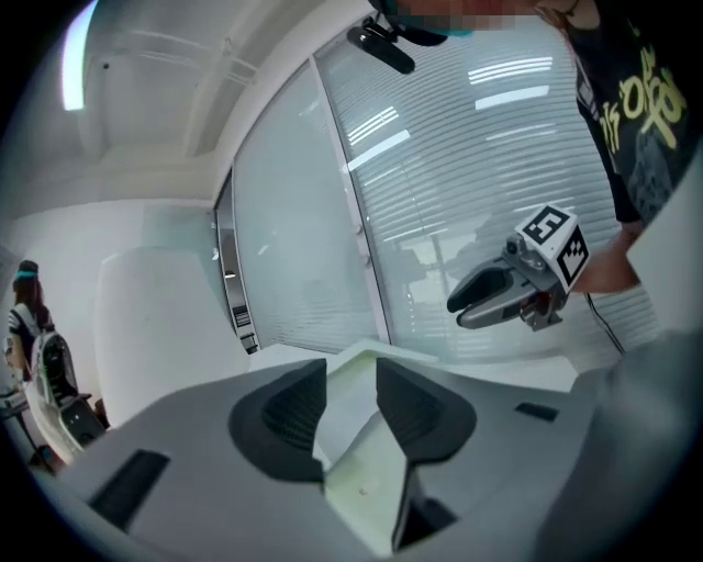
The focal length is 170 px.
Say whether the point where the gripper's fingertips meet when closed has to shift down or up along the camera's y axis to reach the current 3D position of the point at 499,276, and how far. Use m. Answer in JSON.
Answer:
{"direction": "up", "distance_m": 0.058}

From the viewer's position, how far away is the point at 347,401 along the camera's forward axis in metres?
0.36

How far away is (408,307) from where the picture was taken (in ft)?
1.52

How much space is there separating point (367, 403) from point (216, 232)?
2.41 metres

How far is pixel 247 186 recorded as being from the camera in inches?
38.79

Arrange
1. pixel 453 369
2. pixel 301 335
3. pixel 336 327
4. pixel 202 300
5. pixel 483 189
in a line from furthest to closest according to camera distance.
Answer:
pixel 301 335
pixel 336 327
pixel 453 369
pixel 483 189
pixel 202 300

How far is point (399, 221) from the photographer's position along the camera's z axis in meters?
0.44

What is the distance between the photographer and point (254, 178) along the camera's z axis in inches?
36.02

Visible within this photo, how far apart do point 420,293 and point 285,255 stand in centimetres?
63.4

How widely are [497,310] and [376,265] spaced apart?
36.1cm

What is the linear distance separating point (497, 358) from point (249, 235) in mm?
1360

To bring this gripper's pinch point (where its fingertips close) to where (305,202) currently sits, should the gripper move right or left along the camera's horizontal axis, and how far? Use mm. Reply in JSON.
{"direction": "left", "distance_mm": 198}

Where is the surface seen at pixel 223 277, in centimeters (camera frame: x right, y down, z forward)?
(-158.5, -2.7, 175.2)

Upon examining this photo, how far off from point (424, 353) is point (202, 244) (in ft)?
7.83

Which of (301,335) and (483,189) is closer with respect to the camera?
(483,189)

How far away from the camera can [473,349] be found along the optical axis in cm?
36.0

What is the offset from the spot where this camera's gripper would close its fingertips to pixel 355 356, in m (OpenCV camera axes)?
(0.003, 0.177, 0.358)

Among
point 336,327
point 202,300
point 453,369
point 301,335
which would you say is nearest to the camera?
point 202,300

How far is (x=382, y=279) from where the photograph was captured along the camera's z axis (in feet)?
1.63

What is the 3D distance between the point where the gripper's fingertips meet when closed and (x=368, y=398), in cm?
34.4

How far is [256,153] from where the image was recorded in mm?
886

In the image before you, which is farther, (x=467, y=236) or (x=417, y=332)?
(x=417, y=332)

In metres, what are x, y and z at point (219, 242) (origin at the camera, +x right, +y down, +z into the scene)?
(-1.654, -0.468, 1.720)

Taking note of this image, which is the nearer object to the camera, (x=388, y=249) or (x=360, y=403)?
(x=360, y=403)

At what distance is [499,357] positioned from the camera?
31.9 cm

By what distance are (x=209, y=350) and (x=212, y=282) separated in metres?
2.07

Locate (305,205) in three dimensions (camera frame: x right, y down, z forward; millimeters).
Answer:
(-190, -307, 642)
